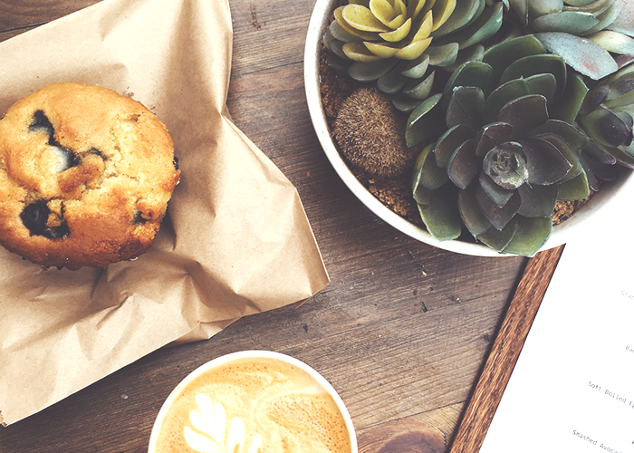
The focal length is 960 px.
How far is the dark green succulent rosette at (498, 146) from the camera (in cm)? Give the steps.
Edge pixels: (526, 35), (524, 256)
Real size ~ 9.2 cm
Apparent size = sqrt((526 - 524)**2 + (256 - 35)**2) = 221 px
Distance = focal length * real size / apparent size = 960 * 9.2 / 221 = 40.0 cm
